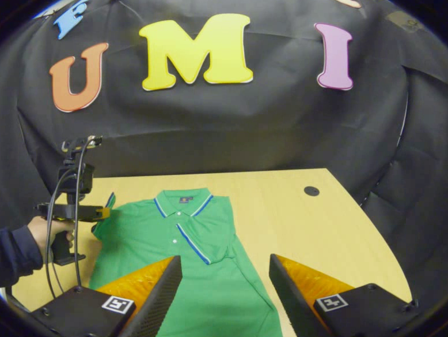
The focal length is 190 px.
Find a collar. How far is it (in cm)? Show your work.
Position in the image: (169, 203)
Edges: (155, 204), (208, 201)
Apparent span = sqrt((208 - 155)^2 + (204 - 201)^2) = 53 px
Physical span: about 16.2 cm
Depth = focal length * physical span / apparent span = 190 * 16.2 / 53 = 58.1 cm
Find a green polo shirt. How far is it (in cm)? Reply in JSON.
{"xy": [220, 297], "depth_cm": 28.5}
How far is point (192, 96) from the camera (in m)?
0.522
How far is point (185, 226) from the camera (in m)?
0.457
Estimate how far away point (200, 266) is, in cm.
35.1
